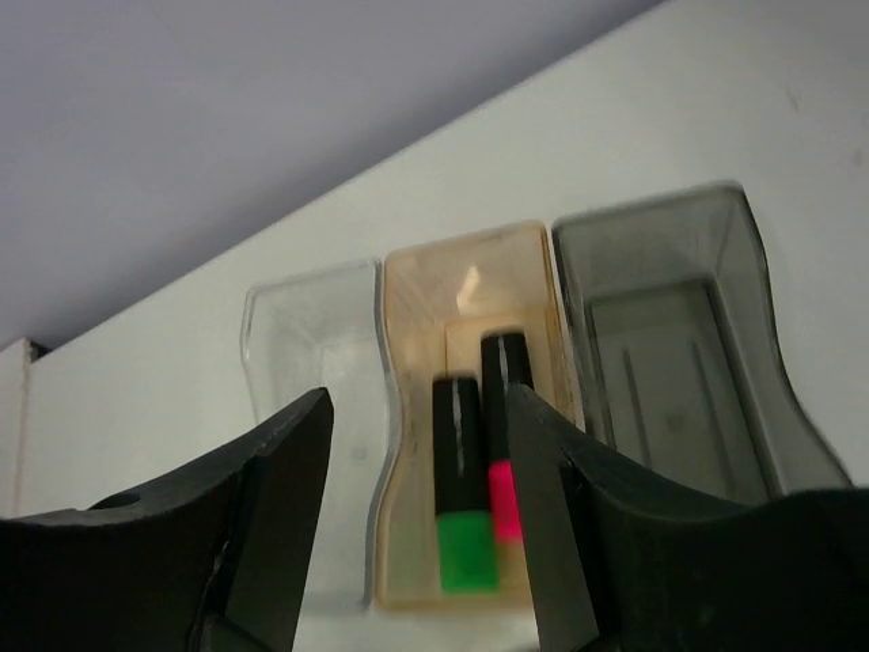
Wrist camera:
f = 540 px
Operator: camera to the mint highlighter located at (466, 535) distance pls
Use mm. A rough figure will do. Spell it out.
Robot: two hundred twenty-seven millimetres
Operator: Measure longest side of the mint highlighter located at (466, 535). Use mm. A rough figure will do. Spell it out.
Robot: ninety-six millimetres
